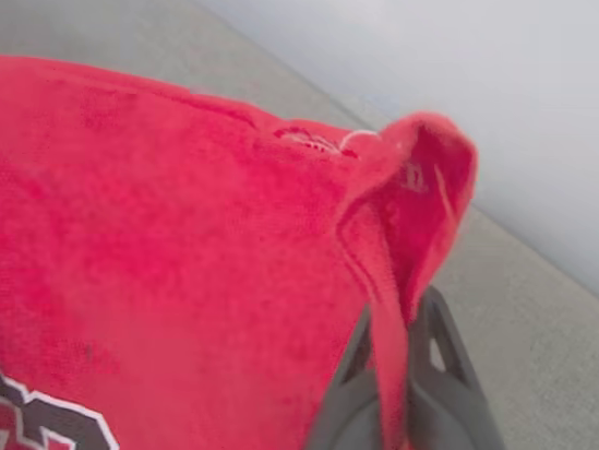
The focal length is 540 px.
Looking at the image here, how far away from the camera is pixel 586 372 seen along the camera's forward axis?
0.891 ft

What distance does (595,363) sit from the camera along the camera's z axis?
0.899 feet

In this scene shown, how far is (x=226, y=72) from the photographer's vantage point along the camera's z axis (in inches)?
14.61

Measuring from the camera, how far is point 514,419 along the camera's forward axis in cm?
25.9

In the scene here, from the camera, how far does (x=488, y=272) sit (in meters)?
0.295

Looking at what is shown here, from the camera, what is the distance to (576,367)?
0.894ft

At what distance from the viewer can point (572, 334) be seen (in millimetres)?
281

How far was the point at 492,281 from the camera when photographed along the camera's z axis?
293mm

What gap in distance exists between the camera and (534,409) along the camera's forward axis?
26.1cm
